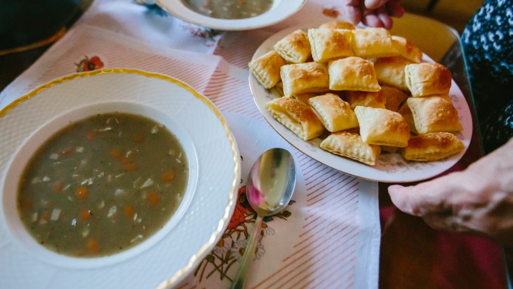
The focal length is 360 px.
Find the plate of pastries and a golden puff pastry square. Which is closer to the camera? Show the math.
Plate of pastries: at (360, 101), depth ≈ 42.9 cm
Golden puff pastry square: at (432, 146), depth ≈ 38.0 cm
Comparison: 38.0 < 42.9
Closer to the camera: golden puff pastry square
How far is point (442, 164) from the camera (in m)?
0.381
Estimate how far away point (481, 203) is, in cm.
26.6
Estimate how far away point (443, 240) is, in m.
0.367
